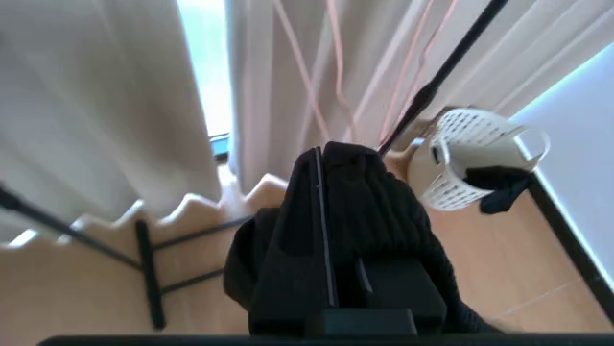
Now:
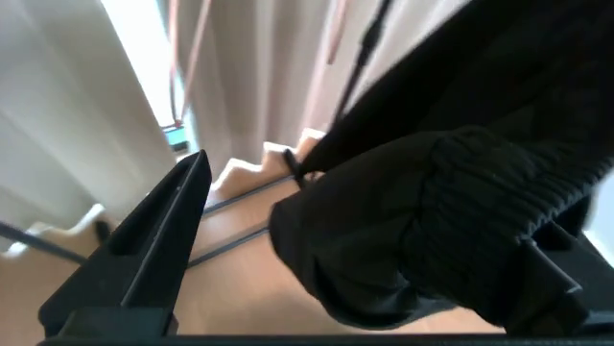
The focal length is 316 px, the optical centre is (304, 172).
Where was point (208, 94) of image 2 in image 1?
[258, 121]
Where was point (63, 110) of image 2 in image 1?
[131, 126]
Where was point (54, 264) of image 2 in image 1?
[94, 257]
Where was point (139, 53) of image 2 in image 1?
[205, 84]
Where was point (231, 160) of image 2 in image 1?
[266, 175]
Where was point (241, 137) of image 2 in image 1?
[279, 158]
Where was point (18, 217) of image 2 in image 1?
[69, 208]
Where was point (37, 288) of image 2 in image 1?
[78, 273]
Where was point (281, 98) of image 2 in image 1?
[322, 126]
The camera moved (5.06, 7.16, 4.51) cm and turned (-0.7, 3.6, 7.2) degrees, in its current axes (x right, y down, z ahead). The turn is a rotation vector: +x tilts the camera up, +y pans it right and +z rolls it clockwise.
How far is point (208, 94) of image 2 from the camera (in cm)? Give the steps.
In image 1: (258, 121)
Lens distortion: small
With the camera's turn undone = (258, 121) rotated by (0.7, -3.6, -7.2) degrees = (231, 124)
Shift in y = 124 − 94 = 30 px
Pixels from centre = 124 − 172 = -48 px
Depth = (focal length × move down − pixels from centre × move ahead) / shift = (316 × 7.16 − (-48) × 4.51) / 30 = (2262.56 − (-216.48)) / 30 = 2479.04 / 30 = 82.6 cm
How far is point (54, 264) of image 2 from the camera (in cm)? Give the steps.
In image 1: (94, 257)
Lens distortion: small
With the camera's turn undone = (94, 257) rotated by (0.7, -3.6, -7.2) degrees = (78, 284)
Shift in x = 78 − 54 = 24 px
Pixels from centre = 78 − 304 = -226 px
Depth = (focal length × move right − pixels from centre × move ahead) / shift = (316 × 5.06 − (-226) × 4.51) / 24 = (1598.96 − (-1019.26)) / 24 = 2618.22 / 24 = 109.1 cm
